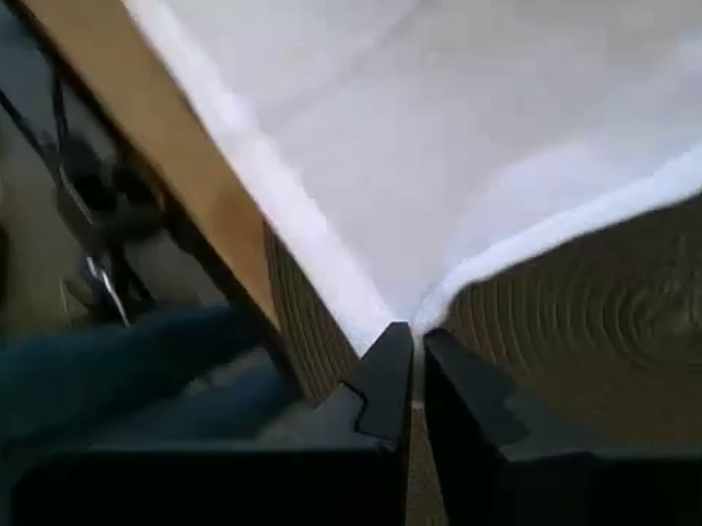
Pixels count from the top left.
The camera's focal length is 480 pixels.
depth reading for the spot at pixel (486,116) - 0.175 meters
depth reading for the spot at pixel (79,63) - 0.317 meters
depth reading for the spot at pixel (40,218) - 2.147 meters
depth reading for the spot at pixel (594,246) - 0.161 meters
